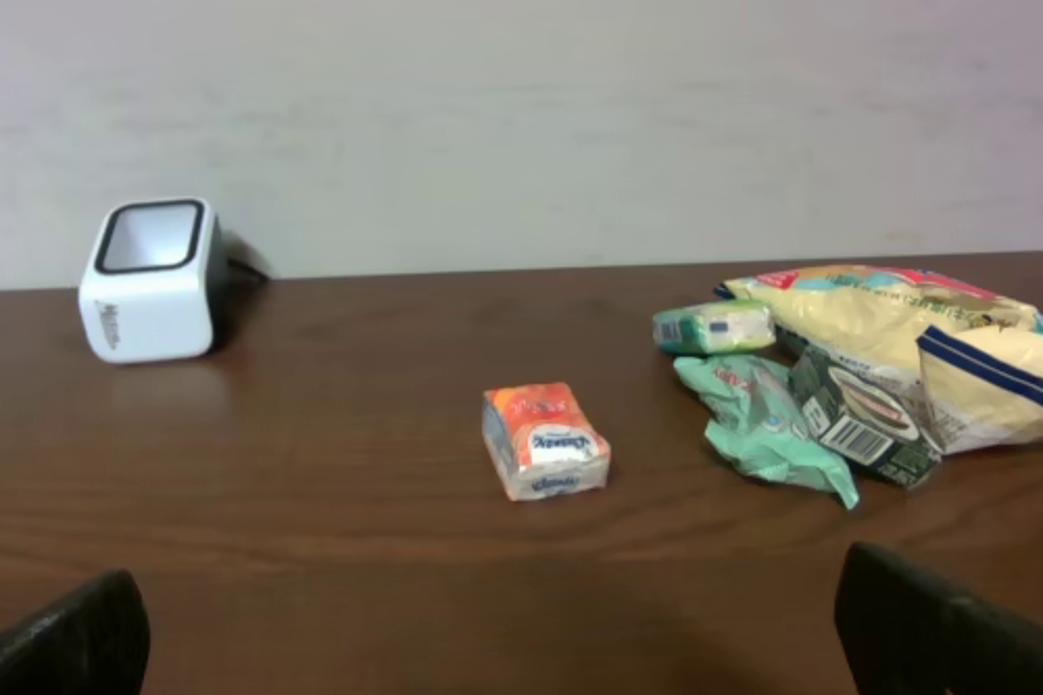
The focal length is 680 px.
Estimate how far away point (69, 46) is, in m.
0.51
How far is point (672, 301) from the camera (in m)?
0.56
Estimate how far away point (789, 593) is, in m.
0.30
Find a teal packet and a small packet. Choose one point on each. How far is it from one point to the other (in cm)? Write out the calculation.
Teal packet: at (758, 435), depth ≈ 36.5 cm
Small packet: at (549, 449), depth ≈ 35.2 cm
Gap across the image ≈ 11.5 cm
Depth gap = 36.5 - 35.2 = 1.3 cm
Total distance = √(gap across the image² + depth gap²) = √(11.5² + 1.3²) = 11.6 cm
